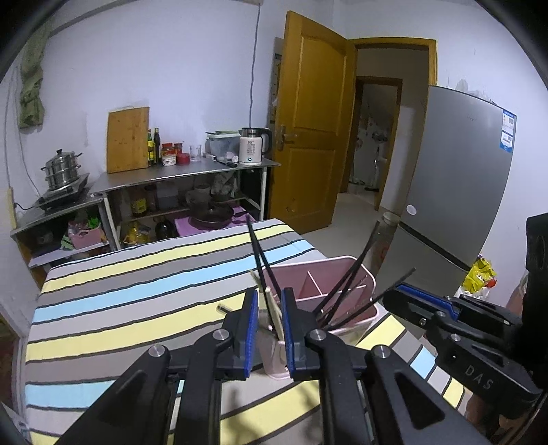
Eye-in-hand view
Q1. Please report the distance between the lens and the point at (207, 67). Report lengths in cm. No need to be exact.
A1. The camera is separated from the point at (207, 67) by 111 cm.

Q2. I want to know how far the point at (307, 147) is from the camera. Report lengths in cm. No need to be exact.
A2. The range from the camera to the point at (307, 147) is 153 cm.

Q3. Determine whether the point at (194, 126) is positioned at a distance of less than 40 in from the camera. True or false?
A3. false

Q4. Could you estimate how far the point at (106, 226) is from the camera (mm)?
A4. From the lens, the point at (106, 226) is about 903 mm away.

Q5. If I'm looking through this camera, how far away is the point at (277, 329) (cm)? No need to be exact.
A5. The point at (277, 329) lies at roughly 21 cm from the camera.

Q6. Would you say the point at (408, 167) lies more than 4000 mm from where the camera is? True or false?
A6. false

